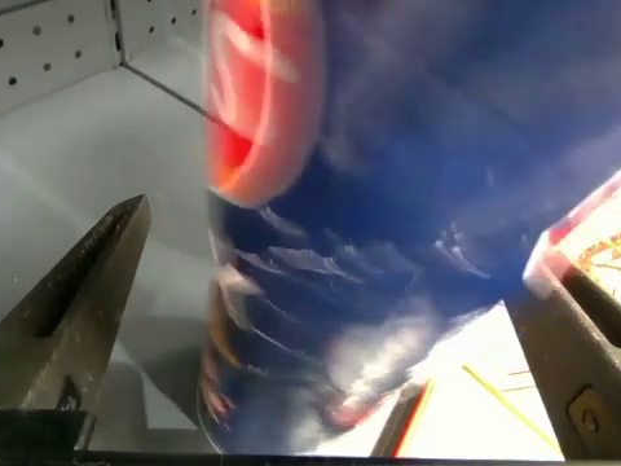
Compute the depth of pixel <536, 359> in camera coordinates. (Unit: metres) 0.103 metres from the camera.
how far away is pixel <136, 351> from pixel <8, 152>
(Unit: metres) About 0.143 metres, straight-line.
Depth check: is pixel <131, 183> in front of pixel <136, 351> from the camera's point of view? Nope.
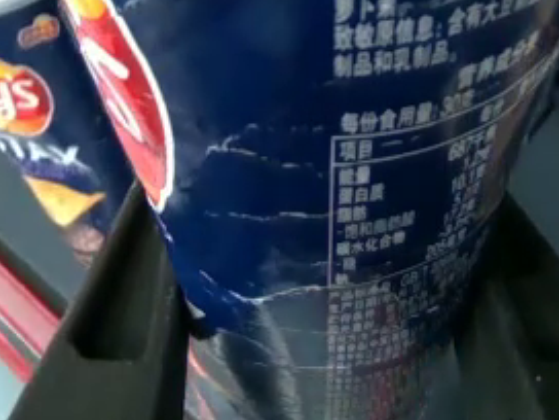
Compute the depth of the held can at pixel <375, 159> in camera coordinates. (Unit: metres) 0.065 metres from the camera.
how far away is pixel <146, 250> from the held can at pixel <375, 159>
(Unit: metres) About 0.049 metres, straight-line.
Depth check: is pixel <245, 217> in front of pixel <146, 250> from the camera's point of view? Yep.
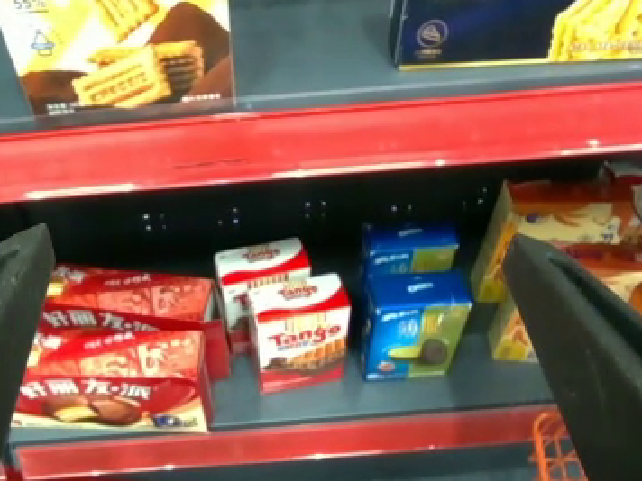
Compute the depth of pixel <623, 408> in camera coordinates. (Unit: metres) 0.093 metres from the camera.
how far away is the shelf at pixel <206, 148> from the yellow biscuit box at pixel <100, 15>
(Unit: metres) About 0.088 metres, straight-line.
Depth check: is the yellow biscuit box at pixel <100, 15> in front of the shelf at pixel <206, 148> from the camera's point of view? Yep.
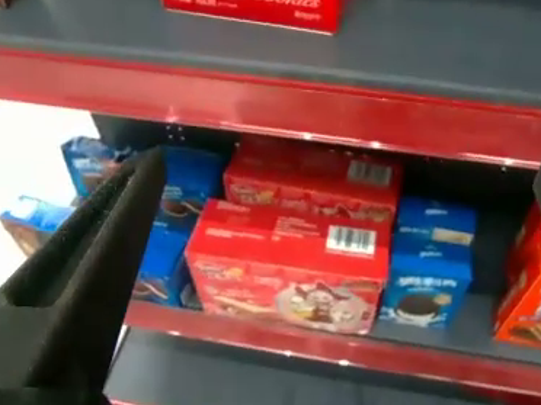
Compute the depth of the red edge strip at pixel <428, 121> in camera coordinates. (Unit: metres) 0.307 metres from the camera.
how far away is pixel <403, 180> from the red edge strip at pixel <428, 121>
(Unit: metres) About 0.387 metres, straight-line.
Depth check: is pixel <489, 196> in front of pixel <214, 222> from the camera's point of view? Nope.
